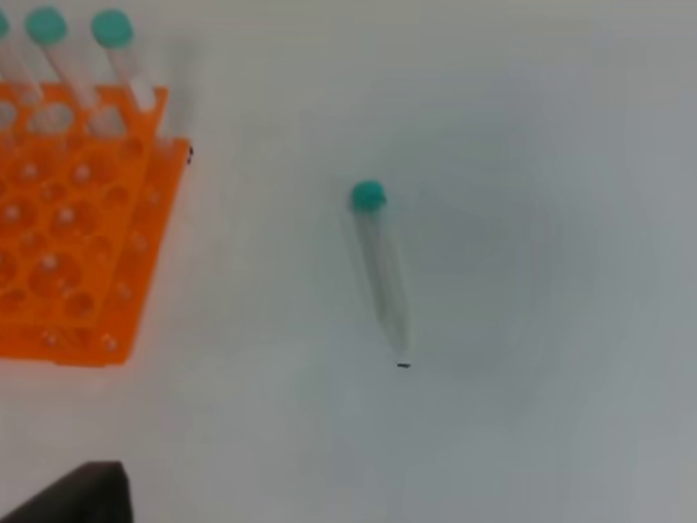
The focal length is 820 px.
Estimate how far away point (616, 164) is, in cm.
54.5
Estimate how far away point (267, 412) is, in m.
0.458
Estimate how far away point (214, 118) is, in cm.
56.4
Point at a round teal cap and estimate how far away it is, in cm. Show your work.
Position in the image: (110, 25)
Edges: (94, 35), (130, 23)
Apparent size = √((130 - 94)² + (35 - 23)²) = 38 px
Actual size ≈ 2.0 cm
Depth = focal length × actual size / apparent size = 820 × 2.0 / 38 = 43.2 cm
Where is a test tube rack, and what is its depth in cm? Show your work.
Position in the image: (80, 201)
Edges: (88, 114), (88, 365)
Apparent size = 365 - 114 = 251 px
Actual size ≈ 15.0 cm
Depth = focal length × actual size / apparent size = 820 × 15.0 / 251 = 49.0 cm
